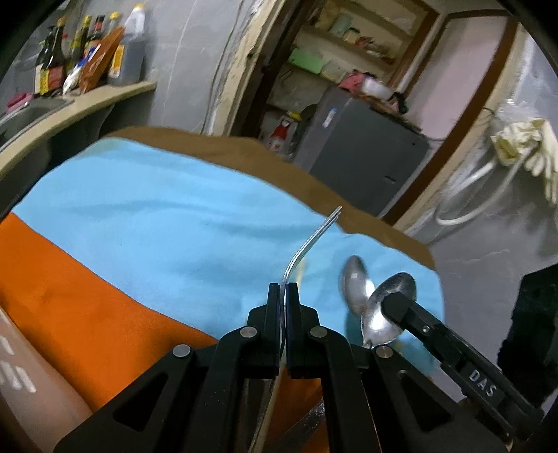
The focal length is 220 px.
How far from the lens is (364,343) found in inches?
5.54

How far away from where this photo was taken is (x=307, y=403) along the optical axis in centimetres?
11.5

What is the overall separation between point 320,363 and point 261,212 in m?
0.145

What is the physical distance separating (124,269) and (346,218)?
9.05 inches

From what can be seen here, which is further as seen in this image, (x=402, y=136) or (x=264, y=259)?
(x=402, y=136)

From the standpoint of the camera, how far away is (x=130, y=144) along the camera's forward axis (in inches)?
7.20

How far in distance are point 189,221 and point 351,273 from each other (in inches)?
5.84

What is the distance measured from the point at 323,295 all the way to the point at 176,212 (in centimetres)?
14.0

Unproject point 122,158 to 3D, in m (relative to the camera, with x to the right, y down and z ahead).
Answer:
(-0.163, -0.079, 0.166)

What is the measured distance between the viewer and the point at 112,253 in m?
0.117

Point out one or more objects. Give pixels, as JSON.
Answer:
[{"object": "orange cloth", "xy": [87, 314]}, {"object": "fork", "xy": [307, 244]}]

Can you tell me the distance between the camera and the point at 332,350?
67 mm

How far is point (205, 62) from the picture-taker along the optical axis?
0.390 meters

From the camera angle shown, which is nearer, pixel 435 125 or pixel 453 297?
pixel 453 297

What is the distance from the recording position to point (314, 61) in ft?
3.854

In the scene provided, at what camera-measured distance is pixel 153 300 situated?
11.8 cm

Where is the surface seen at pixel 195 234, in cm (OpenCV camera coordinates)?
(-6.5, 0.0, 15.6)

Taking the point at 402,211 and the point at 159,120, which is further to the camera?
the point at 402,211
